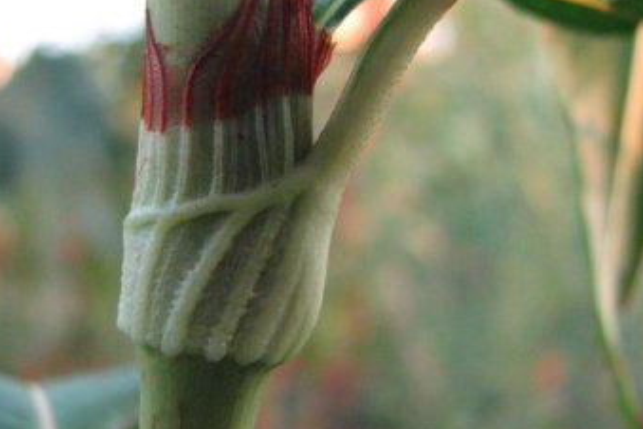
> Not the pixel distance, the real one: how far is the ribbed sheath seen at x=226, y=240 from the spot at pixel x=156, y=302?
0.4 cm
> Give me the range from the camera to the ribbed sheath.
7.3 cm
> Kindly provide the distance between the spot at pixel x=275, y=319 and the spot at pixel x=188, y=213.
0.6 cm
